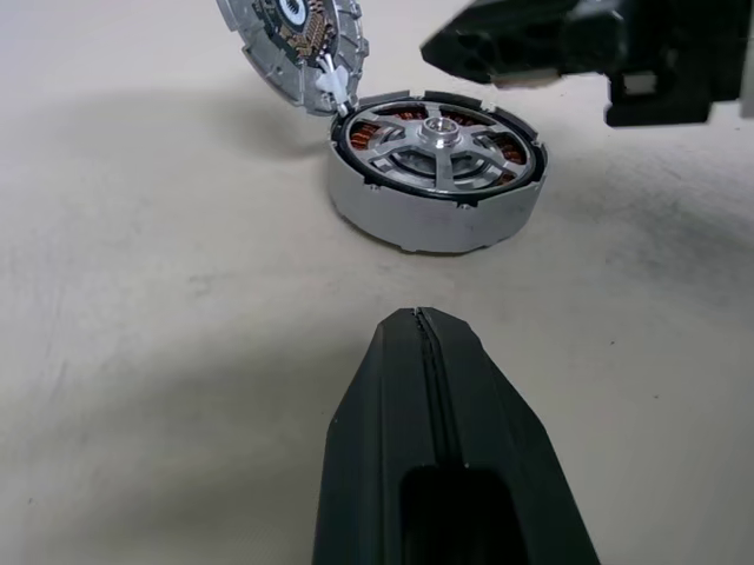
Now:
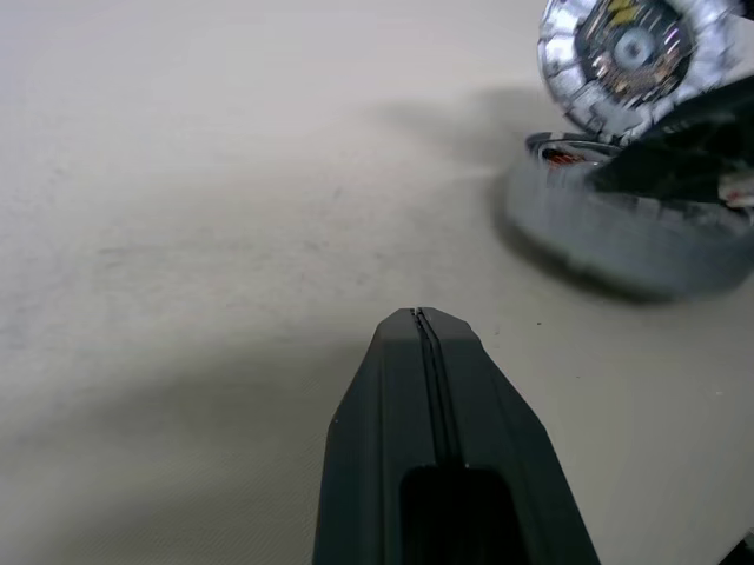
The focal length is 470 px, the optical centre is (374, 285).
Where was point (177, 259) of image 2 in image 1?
[261, 284]
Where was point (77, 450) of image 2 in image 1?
[196, 470]
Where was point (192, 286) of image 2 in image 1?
[278, 310]
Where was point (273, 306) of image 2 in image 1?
[356, 329]
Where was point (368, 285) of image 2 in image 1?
[442, 306]
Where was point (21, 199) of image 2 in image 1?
[113, 228]
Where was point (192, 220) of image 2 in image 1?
[270, 245]
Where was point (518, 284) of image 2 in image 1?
[587, 301]
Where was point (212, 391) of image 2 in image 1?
[310, 413]
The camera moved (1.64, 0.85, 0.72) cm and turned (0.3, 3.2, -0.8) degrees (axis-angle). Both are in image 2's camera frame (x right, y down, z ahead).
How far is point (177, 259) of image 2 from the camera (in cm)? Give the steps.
Match in image 1: (261, 284)
Lens distortion: small
Corrected for the turn = (261, 284) rotated by (-0.3, -3.2, 0.8) degrees = (233, 285)
Disparity in x = 233 - 177 = 56 px
Pixels from centre = 233 - 374 = -141 px
Depth = (focal length × move right - pixels from centre × move ahead) / disparity = (470 × 1.64 - (-141) × 0.72) / 56 = (770.8 - (-101.52)) / 56 = 872.32 / 56 = 15.6 cm
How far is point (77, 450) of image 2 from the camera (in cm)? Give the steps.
Match in image 1: (196, 470)
Lens distortion: small
Corrected for the turn = (196, 470) rotated by (-0.3, -3.2, 0.8) degrees = (162, 474)
Disparity in x = 162 - 77 = 85 px
Pixels from centre = 162 - 374 = -212 px
Depth = (focal length × move right - pixels from centre × move ahead) / disparity = (470 × 1.64 - (-212) × 0.72) / 85 = (770.8 - (-152.64)) / 85 = 923.44 / 85 = 10.9 cm
